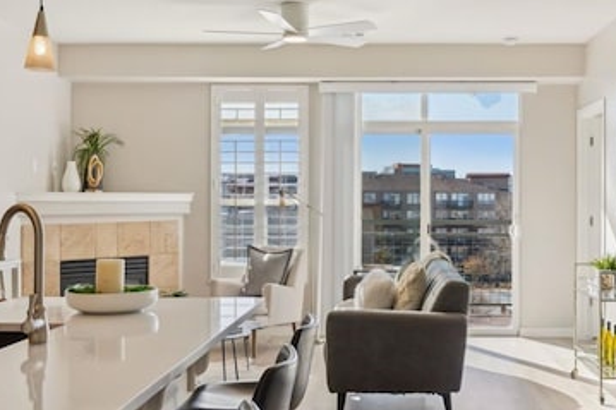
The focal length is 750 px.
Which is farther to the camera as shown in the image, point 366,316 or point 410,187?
point 410,187

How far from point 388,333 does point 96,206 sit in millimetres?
3397

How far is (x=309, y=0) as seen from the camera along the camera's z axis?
5.35 meters

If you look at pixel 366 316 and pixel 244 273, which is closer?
pixel 366 316

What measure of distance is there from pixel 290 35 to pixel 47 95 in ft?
8.86

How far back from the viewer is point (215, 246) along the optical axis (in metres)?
7.31

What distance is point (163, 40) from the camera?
22.5 ft

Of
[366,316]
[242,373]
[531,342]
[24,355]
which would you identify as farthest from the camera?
[531,342]

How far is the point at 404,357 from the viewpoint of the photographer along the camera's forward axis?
4357 millimetres

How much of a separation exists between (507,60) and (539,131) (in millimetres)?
791

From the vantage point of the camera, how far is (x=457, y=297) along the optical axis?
4386 mm

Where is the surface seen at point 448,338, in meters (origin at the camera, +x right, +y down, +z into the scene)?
(0.82, 0.78, 4.32)

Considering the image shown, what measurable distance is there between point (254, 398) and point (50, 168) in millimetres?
5662

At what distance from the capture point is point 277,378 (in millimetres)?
1845

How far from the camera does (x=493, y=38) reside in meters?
6.46

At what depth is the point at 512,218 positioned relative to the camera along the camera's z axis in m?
7.13

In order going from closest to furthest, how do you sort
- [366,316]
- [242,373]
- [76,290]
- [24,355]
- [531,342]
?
[24,355]
[76,290]
[366,316]
[242,373]
[531,342]

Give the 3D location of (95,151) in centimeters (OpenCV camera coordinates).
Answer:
(-193, -49, 718)

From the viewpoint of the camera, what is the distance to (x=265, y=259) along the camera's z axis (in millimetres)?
6583

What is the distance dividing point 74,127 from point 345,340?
13.8 ft

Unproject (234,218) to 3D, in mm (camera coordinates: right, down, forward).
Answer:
(-691, 130, 7306)

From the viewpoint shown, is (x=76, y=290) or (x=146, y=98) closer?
(x=76, y=290)

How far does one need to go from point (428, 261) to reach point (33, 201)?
3320 millimetres
